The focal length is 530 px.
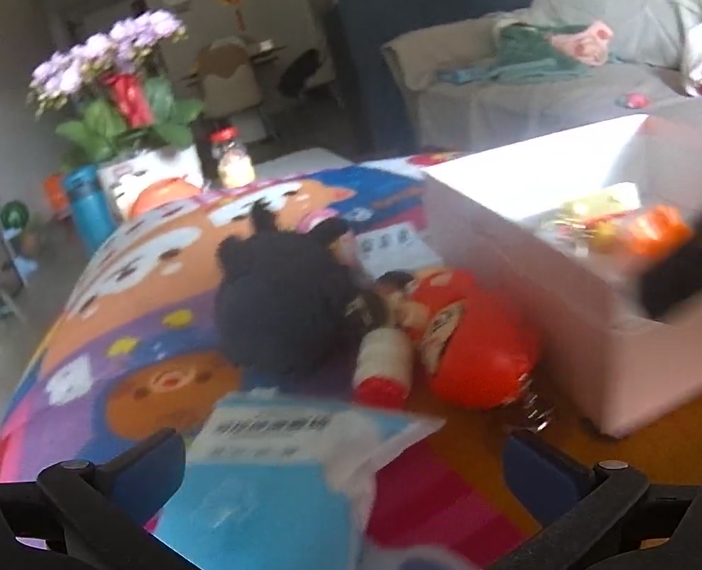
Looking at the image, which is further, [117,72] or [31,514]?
[117,72]

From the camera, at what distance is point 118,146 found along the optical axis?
1122mm

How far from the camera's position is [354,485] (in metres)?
0.16

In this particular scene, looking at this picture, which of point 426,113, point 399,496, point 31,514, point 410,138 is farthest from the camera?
point 410,138

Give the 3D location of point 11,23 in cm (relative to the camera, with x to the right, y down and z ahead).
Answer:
(-280.9, -222.4, 336.4)

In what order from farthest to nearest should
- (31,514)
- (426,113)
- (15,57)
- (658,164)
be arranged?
1. (15,57)
2. (426,113)
3. (658,164)
4. (31,514)

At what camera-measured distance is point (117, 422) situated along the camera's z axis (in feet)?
0.90

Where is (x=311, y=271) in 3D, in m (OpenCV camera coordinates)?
(-0.020, -0.007, 0.269)

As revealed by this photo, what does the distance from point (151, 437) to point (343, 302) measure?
15.6 cm

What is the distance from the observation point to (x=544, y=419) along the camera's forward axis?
20.8cm

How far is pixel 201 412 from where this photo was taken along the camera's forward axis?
0.891 feet

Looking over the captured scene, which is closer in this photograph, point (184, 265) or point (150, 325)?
point (150, 325)

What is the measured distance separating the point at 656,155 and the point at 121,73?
114.2cm

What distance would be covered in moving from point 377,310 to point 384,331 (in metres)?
0.01

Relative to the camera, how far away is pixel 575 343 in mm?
196

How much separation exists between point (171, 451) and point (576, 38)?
5.851ft

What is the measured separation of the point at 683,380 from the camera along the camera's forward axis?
0.19 m

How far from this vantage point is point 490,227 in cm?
24.8

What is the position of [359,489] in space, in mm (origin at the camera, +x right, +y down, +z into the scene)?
(3, 65, 162)

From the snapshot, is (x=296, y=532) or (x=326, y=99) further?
(x=326, y=99)

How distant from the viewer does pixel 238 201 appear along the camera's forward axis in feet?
1.81

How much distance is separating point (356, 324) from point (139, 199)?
730 mm

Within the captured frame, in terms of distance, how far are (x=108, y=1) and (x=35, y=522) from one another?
638.7 centimetres
